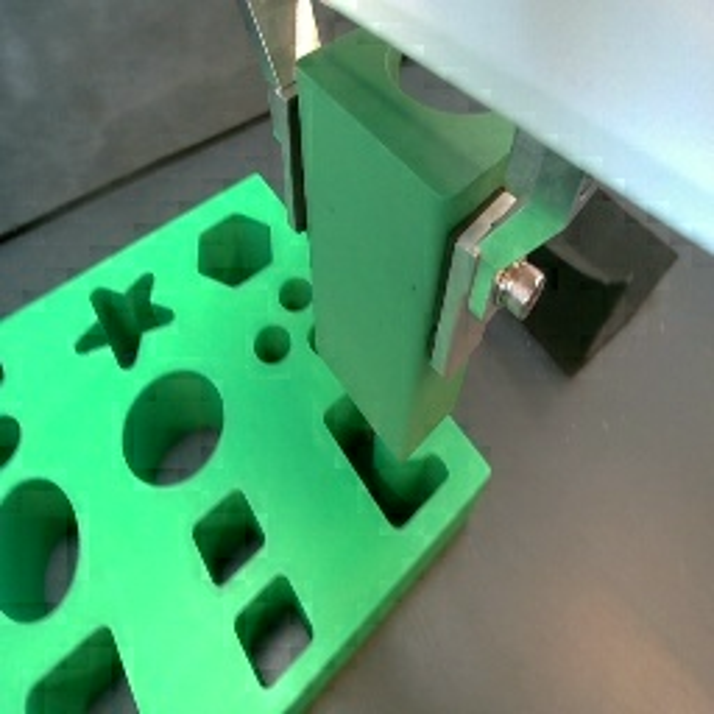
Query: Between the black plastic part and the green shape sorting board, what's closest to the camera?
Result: The green shape sorting board.
